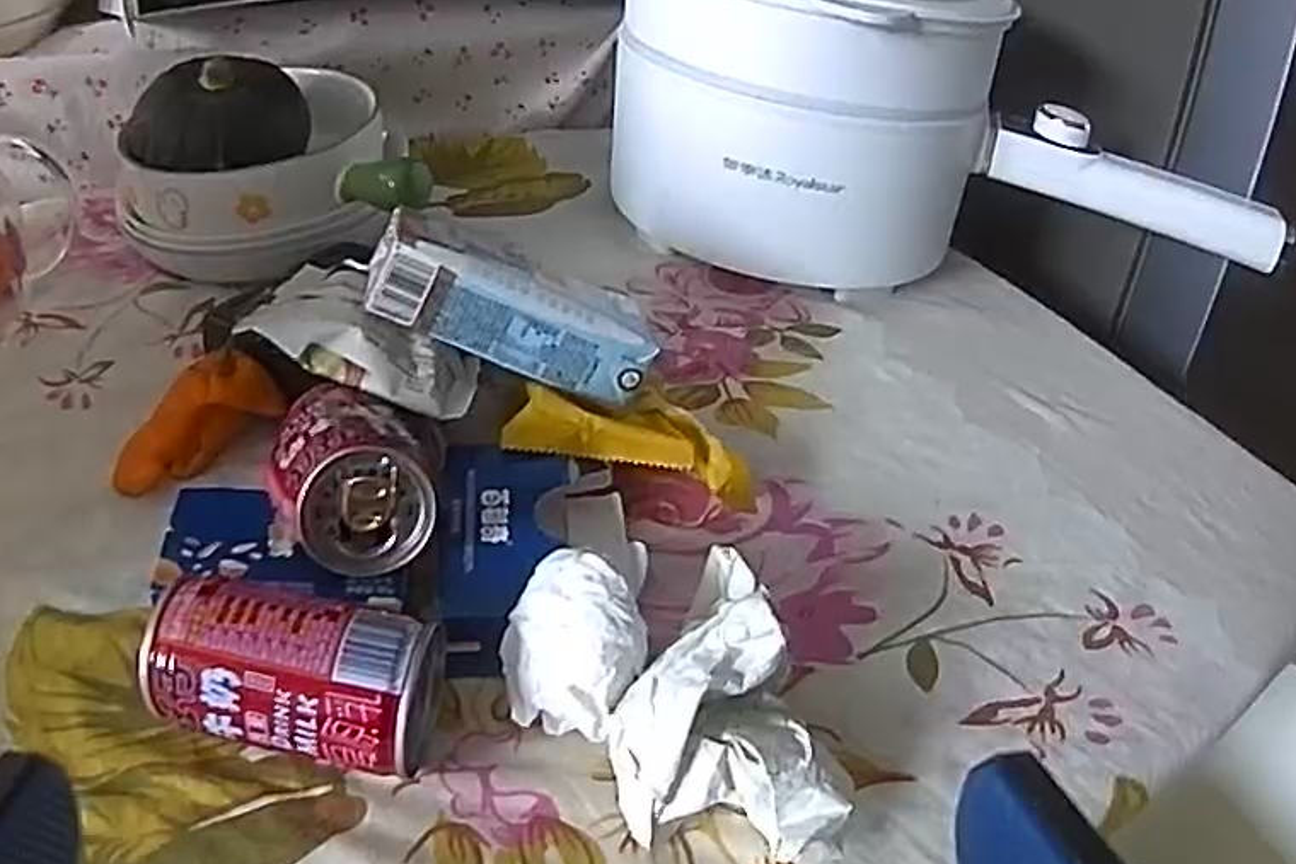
For a narrow frame that holds only half the photo, left or right, which half should go in so the red can located at (280, 670) is included?
Answer: Left
Cropping slivers off the image's upper edge, which object is lost sooner, the yellow wrapper located at (648, 432) or the red can located at (280, 670)?
Answer: The yellow wrapper
To move the red can located at (280, 670) to the centre of the picture, should it be slid right or left?
Answer: Right
